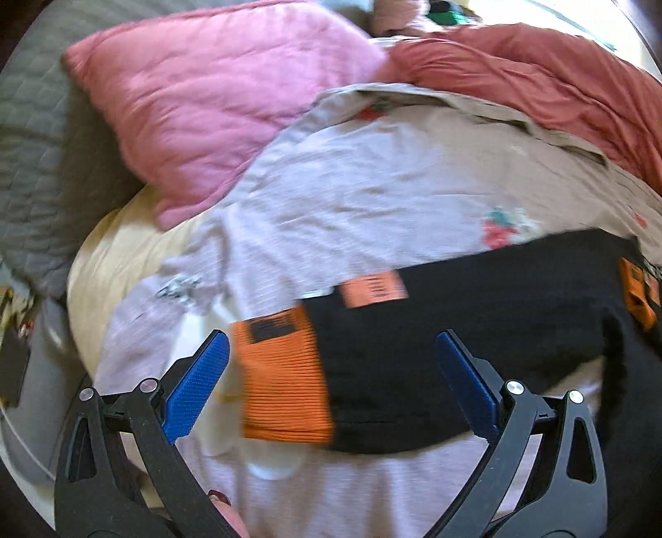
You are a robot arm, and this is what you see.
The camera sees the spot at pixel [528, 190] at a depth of 25 centimeters.
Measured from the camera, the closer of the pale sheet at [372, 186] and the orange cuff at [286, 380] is the orange cuff.
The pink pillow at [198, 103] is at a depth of 27 centimeters.
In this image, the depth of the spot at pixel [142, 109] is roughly 23 centimeters.
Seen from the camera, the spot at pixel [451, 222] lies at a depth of 23 centimeters.
